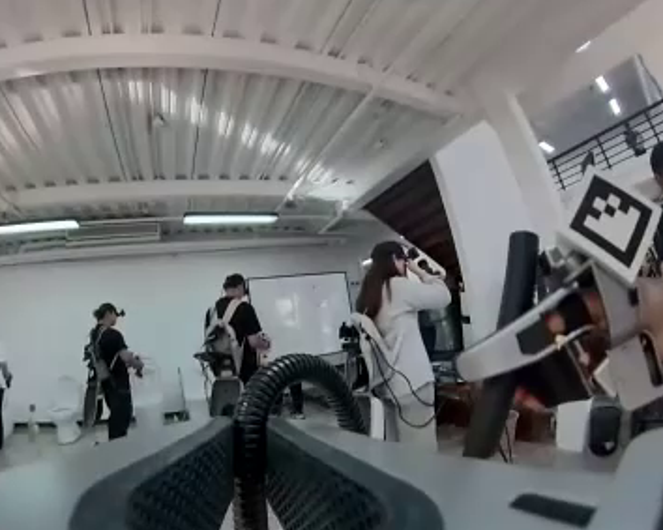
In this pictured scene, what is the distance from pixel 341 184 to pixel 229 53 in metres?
2.415

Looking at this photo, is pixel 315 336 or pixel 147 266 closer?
pixel 315 336

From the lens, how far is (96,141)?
1696 millimetres

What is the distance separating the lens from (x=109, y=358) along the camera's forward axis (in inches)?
77.80

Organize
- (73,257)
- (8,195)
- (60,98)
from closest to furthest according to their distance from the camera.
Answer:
(60,98) < (8,195) < (73,257)

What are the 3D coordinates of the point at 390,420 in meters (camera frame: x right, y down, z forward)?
(0.335, 0.783, 1.373)

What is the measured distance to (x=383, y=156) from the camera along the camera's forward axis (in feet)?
10.273

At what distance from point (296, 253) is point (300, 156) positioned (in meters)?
2.096

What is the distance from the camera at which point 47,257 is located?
251.8 centimetres

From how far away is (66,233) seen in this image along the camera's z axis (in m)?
2.517

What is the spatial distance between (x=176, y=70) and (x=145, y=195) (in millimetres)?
1447

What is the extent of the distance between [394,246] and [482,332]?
158.4cm

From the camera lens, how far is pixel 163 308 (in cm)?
343.6

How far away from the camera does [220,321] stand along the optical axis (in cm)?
207.7

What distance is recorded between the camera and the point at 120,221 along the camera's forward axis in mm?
2657

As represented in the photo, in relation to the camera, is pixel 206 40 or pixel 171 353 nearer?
pixel 206 40

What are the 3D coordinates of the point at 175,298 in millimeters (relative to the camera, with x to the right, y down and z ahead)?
(-2183, 468, 3547)

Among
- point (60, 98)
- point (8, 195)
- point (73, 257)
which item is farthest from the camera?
point (73, 257)

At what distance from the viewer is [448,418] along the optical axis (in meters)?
2.562

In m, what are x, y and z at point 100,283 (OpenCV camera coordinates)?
(-3.150, 0.223, 3.036)

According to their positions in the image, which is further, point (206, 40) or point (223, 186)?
point (223, 186)

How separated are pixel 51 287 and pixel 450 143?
5.228 metres

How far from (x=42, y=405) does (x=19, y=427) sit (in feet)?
1.776
